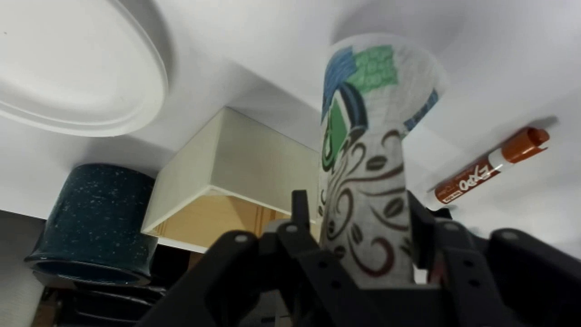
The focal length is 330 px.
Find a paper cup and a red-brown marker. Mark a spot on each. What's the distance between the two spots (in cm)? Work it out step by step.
Paper cup: pixel (365, 176), depth ≈ 14.4 cm
Red-brown marker: pixel (490, 165), depth ≈ 25.5 cm
Offset across the image ≈ 12.0 cm
Depth offset = 25.5 - 14.4 = 11.1 cm
Distance = √(offset across the image² + depth offset²) = √(12.0² + 11.1²) = 16.3 cm
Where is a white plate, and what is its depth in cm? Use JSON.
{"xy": [68, 68], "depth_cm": 21.5}
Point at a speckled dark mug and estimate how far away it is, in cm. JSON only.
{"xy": [100, 217], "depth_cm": 29.3}
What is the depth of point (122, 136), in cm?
28.0
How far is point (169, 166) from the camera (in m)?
0.299
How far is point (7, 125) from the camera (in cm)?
27.6
